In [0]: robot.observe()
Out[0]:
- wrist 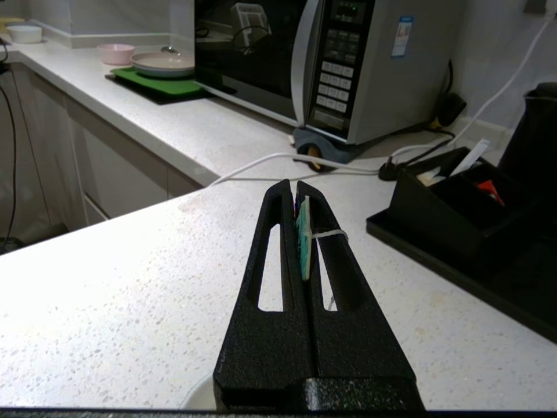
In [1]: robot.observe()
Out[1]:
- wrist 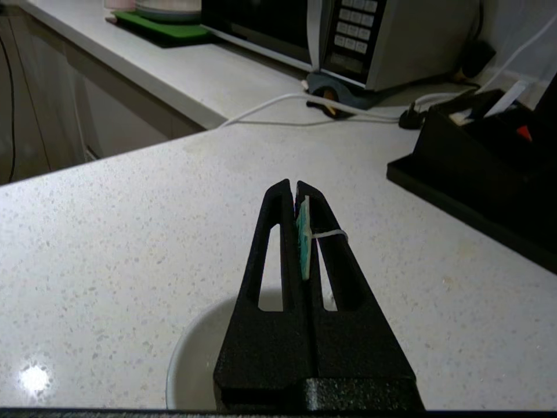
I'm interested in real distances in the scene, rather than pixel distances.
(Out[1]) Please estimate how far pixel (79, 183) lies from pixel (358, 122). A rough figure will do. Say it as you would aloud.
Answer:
forty-one centimetres
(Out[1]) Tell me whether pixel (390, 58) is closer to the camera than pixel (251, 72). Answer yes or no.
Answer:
yes
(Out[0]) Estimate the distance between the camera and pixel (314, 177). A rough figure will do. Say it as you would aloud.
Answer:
sixty-three centimetres
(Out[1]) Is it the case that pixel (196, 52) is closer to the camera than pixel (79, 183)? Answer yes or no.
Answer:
no
